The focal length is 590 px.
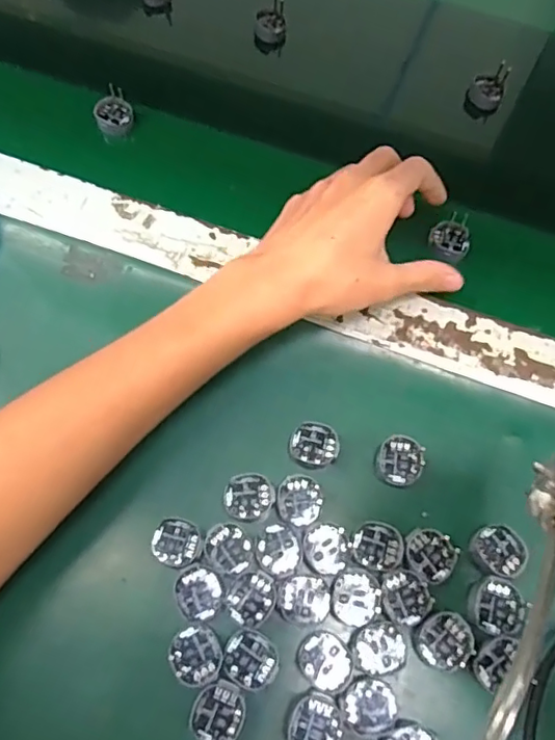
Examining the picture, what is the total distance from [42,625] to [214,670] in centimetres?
9.7

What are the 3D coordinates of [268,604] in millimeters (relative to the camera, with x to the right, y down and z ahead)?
(-5, 123, 316)

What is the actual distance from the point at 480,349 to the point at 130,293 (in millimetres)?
231

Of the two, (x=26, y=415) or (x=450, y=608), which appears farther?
(x=450, y=608)

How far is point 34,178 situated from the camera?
423mm

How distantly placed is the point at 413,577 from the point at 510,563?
0.055 metres

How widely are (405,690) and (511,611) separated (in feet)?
0.228

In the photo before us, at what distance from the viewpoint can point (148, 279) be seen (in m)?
0.389

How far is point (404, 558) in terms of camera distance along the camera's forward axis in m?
0.327

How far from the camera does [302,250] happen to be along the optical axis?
1.081 ft

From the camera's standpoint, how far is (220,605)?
1.037 feet

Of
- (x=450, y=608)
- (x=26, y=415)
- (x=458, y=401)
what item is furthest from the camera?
(x=458, y=401)

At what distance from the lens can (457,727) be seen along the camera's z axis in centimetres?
29.8

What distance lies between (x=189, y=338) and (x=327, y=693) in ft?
0.630

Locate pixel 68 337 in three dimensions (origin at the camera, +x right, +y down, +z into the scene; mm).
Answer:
(-133, -21, 376)

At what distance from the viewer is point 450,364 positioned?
380 mm

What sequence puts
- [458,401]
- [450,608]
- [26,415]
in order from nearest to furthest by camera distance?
[26,415]
[450,608]
[458,401]

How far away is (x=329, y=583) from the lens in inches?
12.66

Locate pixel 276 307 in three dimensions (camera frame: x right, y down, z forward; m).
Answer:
(0.000, -0.035, 0.323)

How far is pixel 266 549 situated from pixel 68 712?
4.97 inches

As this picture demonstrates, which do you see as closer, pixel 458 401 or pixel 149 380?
pixel 149 380

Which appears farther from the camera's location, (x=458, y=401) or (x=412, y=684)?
(x=458, y=401)

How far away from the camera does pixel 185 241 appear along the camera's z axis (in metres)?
0.407
